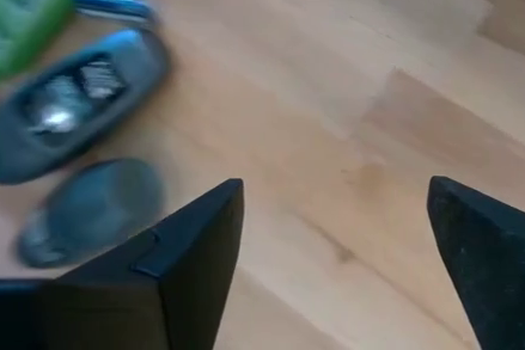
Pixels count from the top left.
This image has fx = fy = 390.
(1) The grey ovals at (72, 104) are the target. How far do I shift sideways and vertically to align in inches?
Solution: 5 inches left and 0 inches up, then it's aligned.
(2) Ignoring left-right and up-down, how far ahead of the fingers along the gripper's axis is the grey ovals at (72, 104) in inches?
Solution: That'd be 3 inches.
